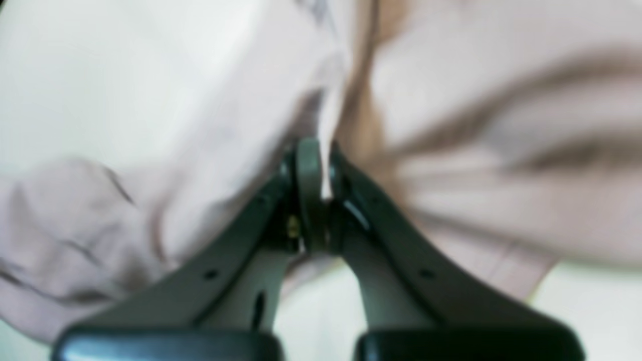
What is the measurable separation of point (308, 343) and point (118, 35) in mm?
282

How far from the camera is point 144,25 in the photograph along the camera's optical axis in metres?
0.225

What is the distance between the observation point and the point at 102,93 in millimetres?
223

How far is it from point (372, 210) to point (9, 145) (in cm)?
33.9

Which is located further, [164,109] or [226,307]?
[164,109]

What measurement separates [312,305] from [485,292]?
4.49 inches

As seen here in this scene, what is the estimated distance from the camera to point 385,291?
0.067 metres

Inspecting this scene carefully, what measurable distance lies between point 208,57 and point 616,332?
0.881 feet

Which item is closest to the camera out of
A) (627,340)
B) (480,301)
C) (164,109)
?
(480,301)

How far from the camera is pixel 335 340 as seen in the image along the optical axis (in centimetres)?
14.4

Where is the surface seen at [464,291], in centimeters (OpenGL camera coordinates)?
(2.8, -2.2, -5.4)

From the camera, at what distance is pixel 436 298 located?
0.051 m

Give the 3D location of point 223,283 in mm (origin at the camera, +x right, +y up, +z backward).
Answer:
(-20, -21, -56)

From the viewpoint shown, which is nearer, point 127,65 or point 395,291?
point 395,291

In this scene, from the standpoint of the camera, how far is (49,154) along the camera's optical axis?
0.224 metres

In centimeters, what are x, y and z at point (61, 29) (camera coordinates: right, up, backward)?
(-24.9, 14.5, -25.8)

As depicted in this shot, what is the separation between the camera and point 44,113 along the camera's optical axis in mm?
238

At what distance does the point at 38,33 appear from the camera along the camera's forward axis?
0.269 meters

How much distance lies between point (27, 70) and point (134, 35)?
13.4 centimetres

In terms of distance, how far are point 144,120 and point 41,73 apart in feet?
0.495

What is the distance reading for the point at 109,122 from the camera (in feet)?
0.699

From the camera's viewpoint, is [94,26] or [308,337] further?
[94,26]

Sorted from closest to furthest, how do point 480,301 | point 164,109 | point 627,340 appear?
point 480,301 < point 627,340 < point 164,109
